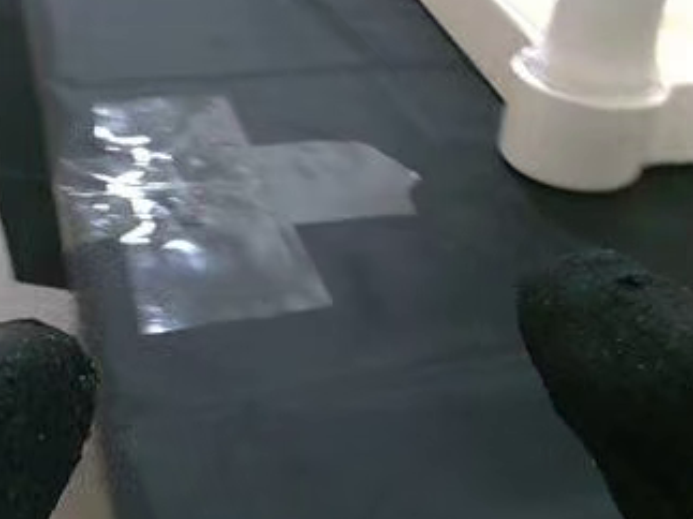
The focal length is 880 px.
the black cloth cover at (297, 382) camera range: 211 mm
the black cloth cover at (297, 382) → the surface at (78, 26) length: 255 mm
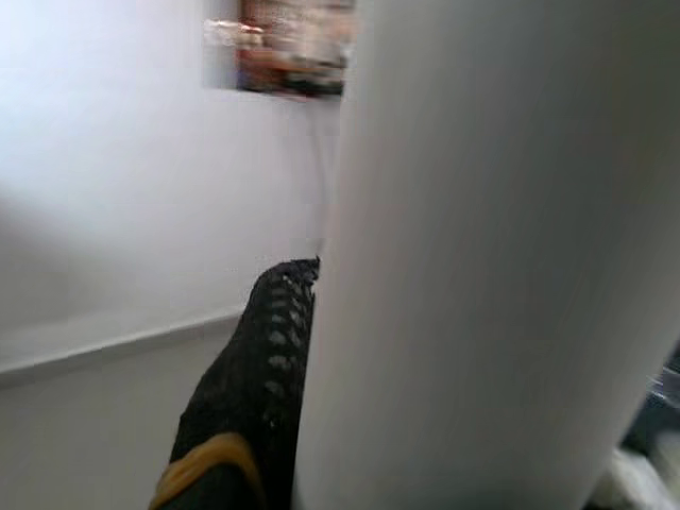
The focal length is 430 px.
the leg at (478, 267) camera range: 50 mm
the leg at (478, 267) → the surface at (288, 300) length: 37 mm
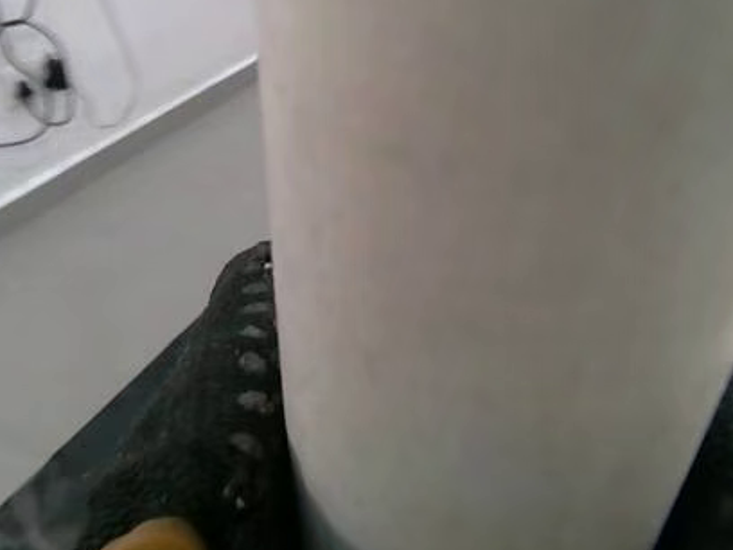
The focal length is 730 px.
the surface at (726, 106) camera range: 45 mm
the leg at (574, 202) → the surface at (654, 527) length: 30 mm
